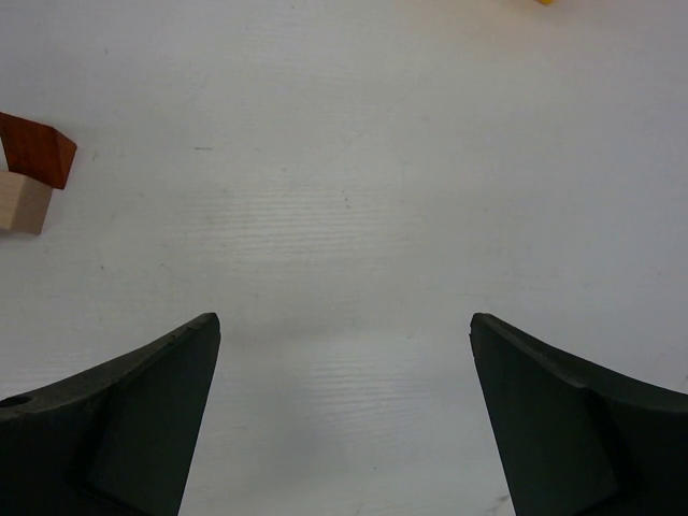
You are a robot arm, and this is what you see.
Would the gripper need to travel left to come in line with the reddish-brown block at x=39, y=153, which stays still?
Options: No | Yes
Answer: Yes
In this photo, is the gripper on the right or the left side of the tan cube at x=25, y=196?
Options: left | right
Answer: right
